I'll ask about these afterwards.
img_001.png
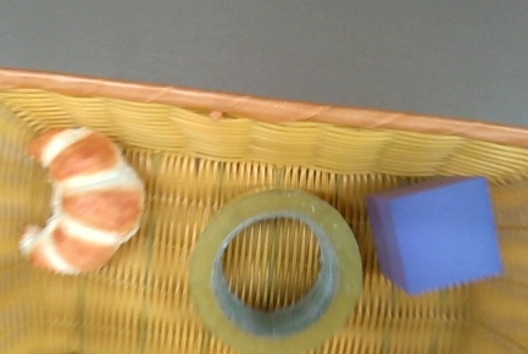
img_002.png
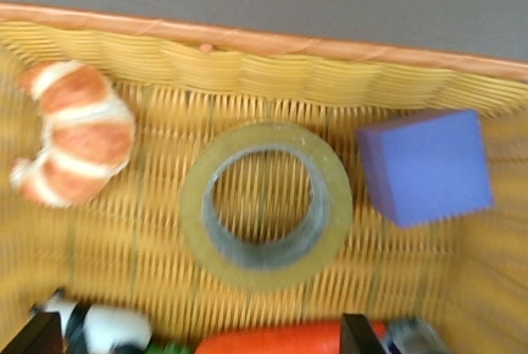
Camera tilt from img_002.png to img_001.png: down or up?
up
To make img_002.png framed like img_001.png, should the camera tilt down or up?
up
